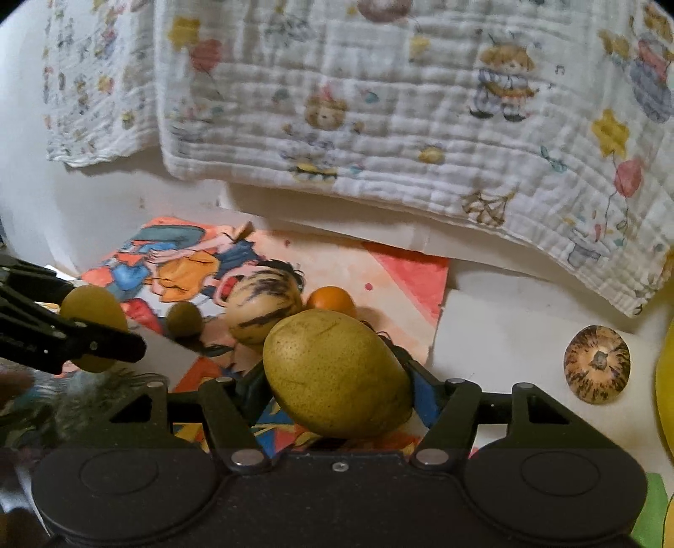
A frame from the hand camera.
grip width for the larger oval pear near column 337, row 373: 2.2in
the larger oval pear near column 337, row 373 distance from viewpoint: 4.2in
